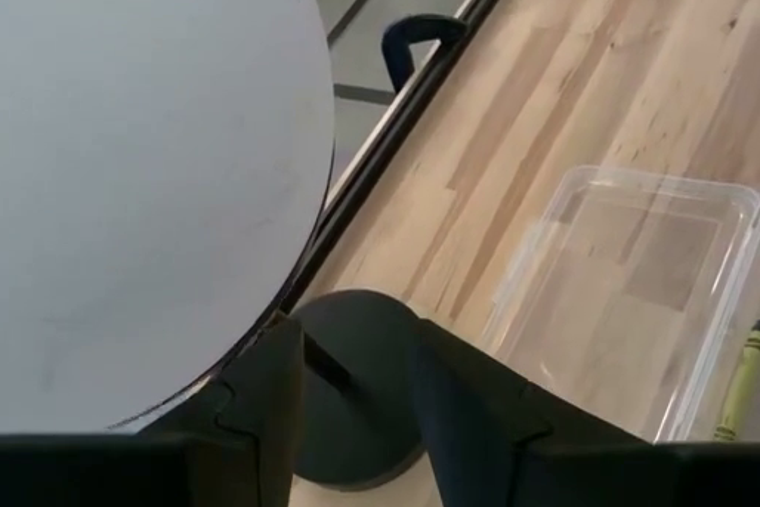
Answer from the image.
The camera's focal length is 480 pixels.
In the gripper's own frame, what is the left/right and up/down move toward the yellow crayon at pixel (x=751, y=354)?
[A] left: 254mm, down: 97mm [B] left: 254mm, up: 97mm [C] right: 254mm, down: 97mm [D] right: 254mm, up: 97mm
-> [C] right: 254mm, down: 97mm
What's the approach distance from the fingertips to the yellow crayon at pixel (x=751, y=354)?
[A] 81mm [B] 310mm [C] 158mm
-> [C] 158mm
